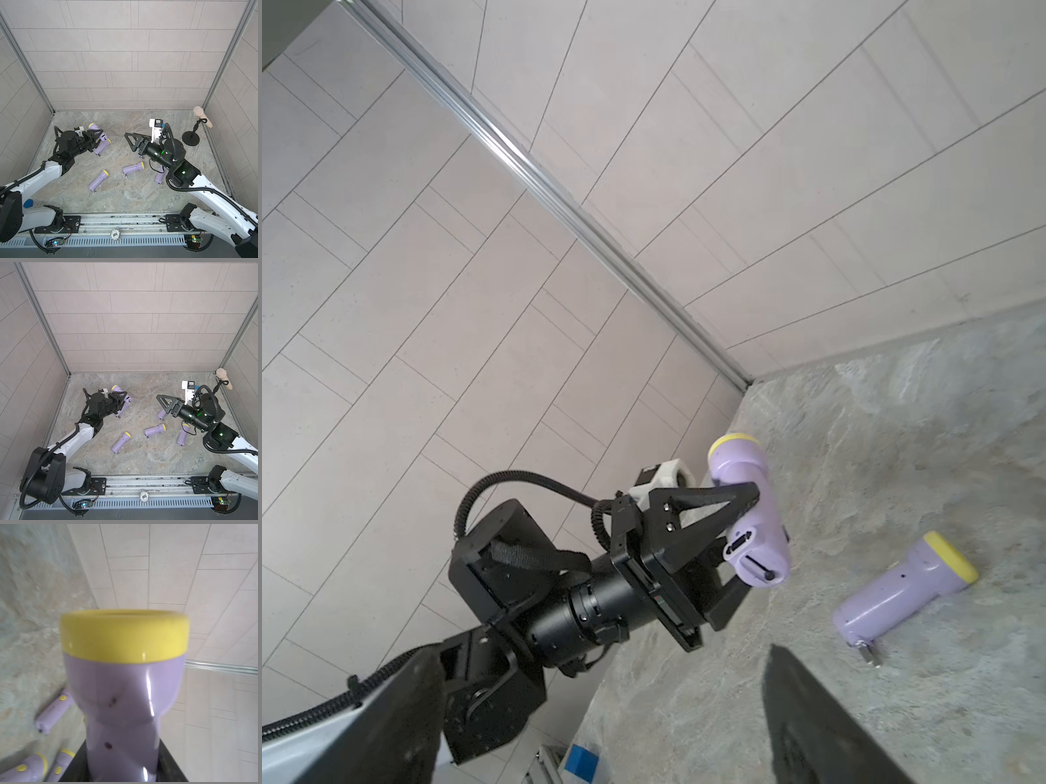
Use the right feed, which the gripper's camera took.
### Current distance from fingertips to the plug at 761,570?
A: 222 millimeters B: 404 millimeters C: 122 millimeters D: 737 millimeters
A: 222 millimeters

### Current distance from fingertips to the flashlight at 742,462?
A: 283 millimeters B: 1246 millimeters C: 135 millimeters D: 594 millimeters
A: 283 millimeters

